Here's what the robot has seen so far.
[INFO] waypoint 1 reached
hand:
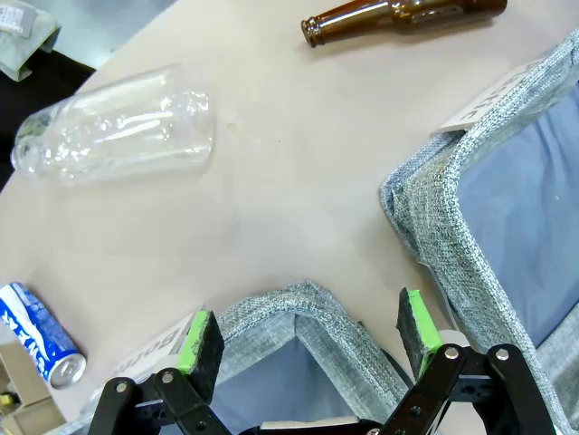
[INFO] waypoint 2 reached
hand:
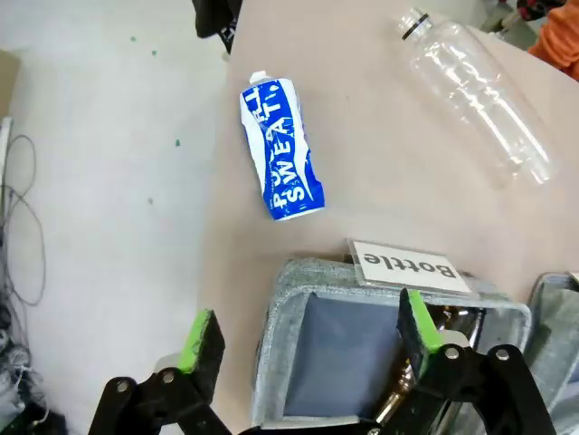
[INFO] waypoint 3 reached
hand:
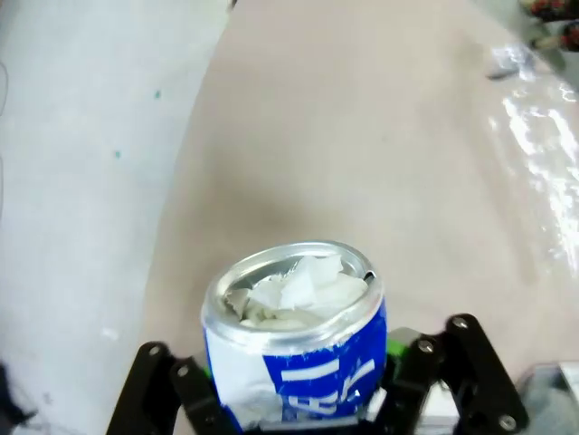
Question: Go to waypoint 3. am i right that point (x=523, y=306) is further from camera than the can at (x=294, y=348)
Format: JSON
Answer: {"result": true}

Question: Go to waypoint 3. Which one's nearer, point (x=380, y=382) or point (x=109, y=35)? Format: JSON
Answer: {"result": "point (x=380, y=382)"}

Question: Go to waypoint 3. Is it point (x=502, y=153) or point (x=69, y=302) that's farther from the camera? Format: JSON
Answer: {"result": "point (x=69, y=302)"}

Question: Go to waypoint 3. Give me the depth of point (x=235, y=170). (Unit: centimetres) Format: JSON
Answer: {"result_cm": 21}

